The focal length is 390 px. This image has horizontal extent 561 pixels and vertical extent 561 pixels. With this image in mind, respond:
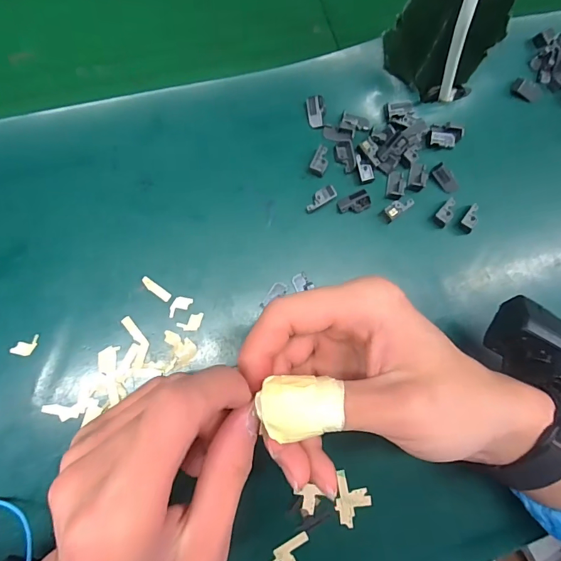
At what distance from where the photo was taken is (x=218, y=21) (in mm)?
322

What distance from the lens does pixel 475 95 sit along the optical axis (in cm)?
30.3

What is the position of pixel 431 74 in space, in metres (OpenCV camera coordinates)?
(0.105, -0.144, 0.276)

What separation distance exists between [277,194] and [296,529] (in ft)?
0.71

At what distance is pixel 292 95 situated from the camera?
0.29m

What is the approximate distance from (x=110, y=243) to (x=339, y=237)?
15.6 centimetres

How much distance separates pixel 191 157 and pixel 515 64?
0.27 m

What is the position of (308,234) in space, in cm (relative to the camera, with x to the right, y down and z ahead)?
(2.0, -3.2, 27.6)

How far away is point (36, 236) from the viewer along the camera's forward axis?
25.9 cm

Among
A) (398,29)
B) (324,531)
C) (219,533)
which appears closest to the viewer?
(219,533)

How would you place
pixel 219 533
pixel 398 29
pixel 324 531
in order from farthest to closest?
pixel 398 29 → pixel 324 531 → pixel 219 533

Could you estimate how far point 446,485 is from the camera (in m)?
0.25

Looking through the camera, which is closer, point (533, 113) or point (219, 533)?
point (219, 533)

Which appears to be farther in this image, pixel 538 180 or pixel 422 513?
pixel 538 180

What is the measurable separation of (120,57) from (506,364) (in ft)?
1.13

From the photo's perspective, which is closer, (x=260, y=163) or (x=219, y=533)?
(x=219, y=533)

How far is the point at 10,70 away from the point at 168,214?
18.1 centimetres

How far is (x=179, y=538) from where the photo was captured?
5.88 inches

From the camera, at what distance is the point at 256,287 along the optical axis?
266 millimetres

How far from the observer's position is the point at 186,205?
0.894 feet

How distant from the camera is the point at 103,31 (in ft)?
1.01

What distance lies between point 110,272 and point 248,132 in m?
0.14

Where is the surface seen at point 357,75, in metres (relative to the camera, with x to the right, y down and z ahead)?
(0.057, -0.151, 0.290)
